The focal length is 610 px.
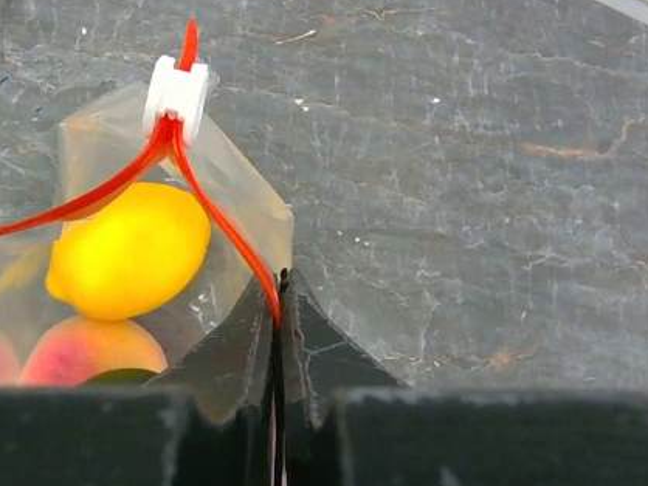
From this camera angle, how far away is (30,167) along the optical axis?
15.17 inches

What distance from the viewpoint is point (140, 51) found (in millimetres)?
420

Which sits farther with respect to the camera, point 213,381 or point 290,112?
point 290,112

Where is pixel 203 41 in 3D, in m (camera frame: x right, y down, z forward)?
(-0.089, -0.149, 0.434)

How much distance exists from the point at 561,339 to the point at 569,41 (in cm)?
25.4

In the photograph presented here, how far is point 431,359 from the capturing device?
0.433 meters

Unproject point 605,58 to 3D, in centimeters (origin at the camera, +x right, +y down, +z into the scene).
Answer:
(24.2, -16.0, 52.6)

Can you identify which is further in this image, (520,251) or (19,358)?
(520,251)

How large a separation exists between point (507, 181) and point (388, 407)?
1.531ft

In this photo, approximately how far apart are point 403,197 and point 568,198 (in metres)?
0.139

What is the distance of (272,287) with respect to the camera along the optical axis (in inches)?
5.08

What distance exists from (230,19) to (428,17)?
16.3 centimetres

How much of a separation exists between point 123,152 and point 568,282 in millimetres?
342

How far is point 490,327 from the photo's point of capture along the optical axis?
17.68 inches

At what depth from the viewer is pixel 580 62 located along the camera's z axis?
519mm

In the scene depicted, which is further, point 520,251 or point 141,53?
point 520,251

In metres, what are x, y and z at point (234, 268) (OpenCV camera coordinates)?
(-0.057, 0.016, 0.386)

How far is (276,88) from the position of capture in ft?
1.449

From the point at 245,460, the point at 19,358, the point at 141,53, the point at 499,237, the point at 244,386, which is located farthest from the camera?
the point at 499,237

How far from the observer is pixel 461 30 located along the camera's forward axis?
19.44 inches

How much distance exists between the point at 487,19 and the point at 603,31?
0.367ft

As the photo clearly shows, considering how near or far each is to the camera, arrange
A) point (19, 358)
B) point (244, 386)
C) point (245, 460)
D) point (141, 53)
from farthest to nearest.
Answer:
point (141, 53) → point (19, 358) → point (244, 386) → point (245, 460)

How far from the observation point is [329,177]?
1.440 feet
